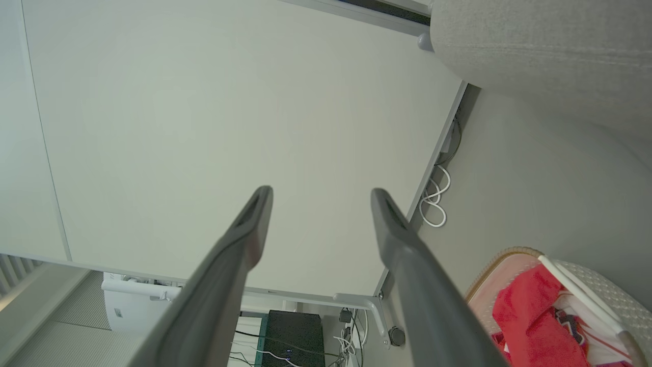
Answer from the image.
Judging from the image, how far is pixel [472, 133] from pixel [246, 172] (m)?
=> Going straight from pixel [472, 133] to pixel [246, 172] covers 0.699 metres.
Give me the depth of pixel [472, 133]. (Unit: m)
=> The distance between the lens and pixel [472, 133] is 0.745 metres.
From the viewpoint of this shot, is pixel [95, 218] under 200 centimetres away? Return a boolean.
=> true
